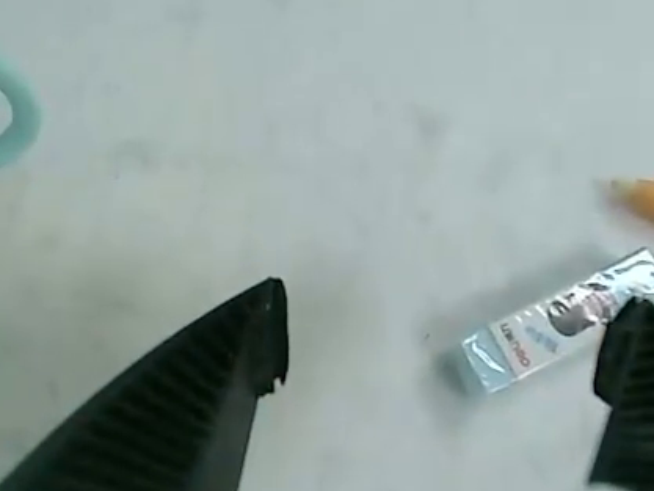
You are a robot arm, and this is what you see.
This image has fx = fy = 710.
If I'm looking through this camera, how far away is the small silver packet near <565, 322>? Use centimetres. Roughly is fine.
It's 19 centimetres away.
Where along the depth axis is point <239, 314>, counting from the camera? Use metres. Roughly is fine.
Roughly 0.13 metres.
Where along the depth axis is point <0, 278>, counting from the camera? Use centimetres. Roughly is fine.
Point <0, 278> sits about 20 centimetres away.
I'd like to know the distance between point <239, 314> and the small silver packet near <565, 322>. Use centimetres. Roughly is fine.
Looks like 11 centimetres.
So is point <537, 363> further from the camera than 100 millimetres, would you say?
yes
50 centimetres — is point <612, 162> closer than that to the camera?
yes
